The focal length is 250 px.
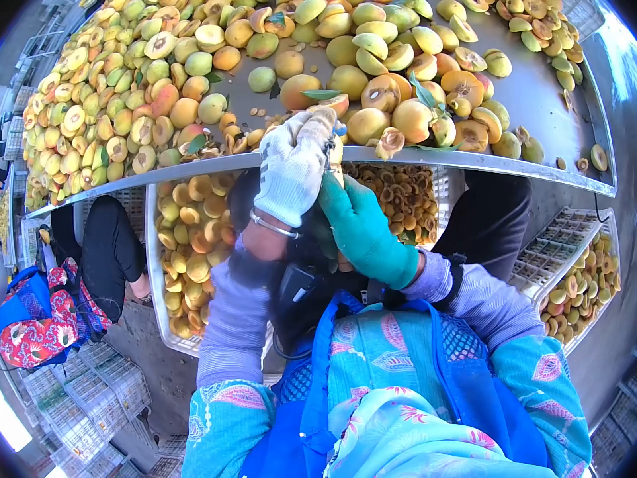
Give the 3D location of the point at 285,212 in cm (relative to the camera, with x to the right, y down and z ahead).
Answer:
(-3.0, -2.4, 22.0)

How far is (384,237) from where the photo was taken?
0.222 m

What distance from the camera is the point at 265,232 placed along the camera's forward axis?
23.1cm

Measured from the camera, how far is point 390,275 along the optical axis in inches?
8.95

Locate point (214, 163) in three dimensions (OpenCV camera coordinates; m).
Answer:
(-0.164, -0.118, 0.347)

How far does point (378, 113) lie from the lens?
27.6 cm

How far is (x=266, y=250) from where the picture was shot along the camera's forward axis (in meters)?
0.240

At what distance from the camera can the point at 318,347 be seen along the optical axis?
191 mm

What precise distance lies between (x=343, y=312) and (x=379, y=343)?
98 millimetres

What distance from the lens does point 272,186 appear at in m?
0.214

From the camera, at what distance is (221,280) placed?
0.824 feet

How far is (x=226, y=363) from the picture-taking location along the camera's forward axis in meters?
0.241

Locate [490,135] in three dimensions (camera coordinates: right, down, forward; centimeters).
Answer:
(25.7, -15.7, 27.6)

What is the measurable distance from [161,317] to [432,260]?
732mm
